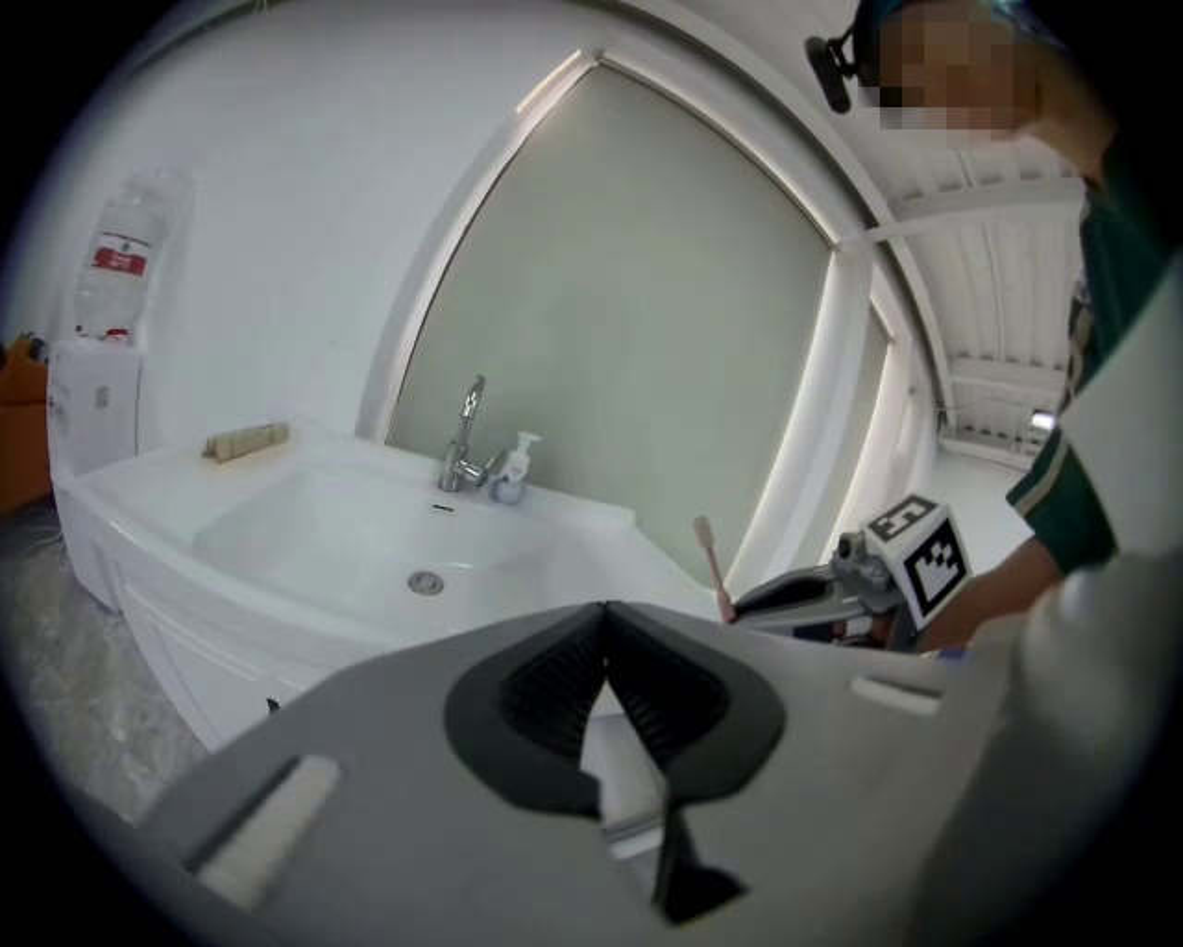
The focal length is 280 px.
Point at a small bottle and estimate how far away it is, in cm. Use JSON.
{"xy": [507, 489], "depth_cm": 60.1}
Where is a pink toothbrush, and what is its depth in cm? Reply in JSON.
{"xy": [705, 531], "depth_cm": 20.6}
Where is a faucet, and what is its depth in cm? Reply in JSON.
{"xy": [457, 472], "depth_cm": 56.2}
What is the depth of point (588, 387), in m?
0.839
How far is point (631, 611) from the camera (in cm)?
9.4
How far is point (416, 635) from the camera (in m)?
0.357
